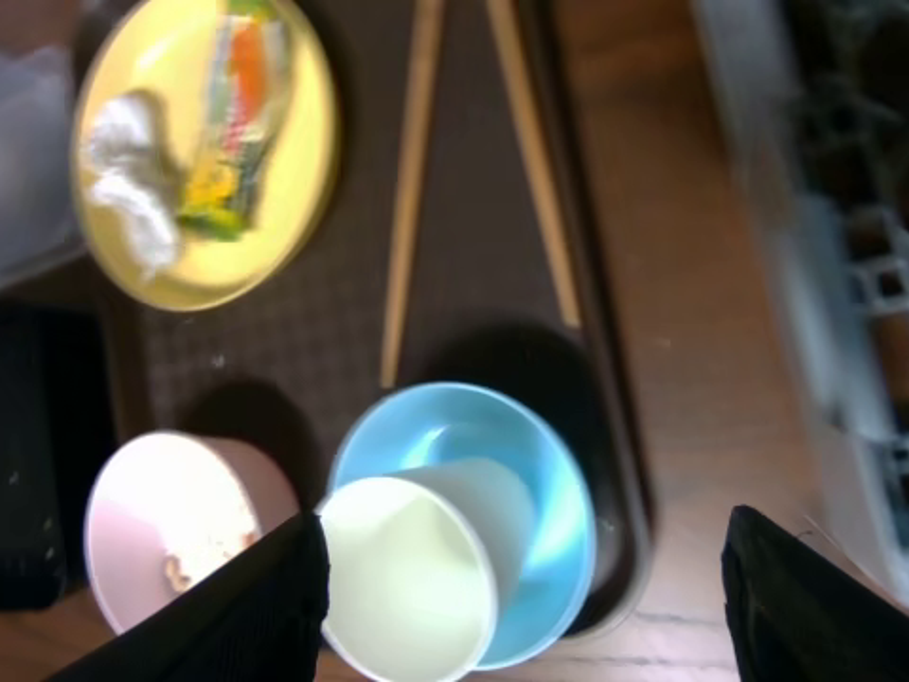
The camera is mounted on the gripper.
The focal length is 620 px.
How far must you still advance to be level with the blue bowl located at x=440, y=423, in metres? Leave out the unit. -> 0.175
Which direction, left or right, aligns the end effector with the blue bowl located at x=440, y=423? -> left
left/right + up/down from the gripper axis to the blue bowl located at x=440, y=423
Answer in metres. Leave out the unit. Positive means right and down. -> (-0.035, 0.085)
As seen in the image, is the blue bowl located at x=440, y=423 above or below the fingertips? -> above
